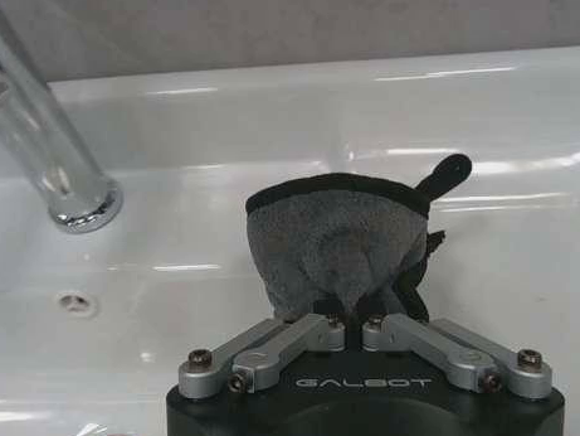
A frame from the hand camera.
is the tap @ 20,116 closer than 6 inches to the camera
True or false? false
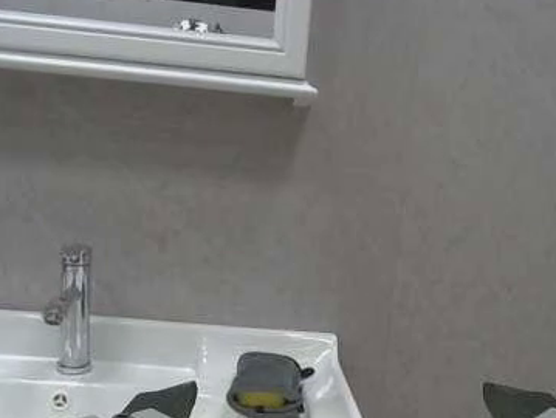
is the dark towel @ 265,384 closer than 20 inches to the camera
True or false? false
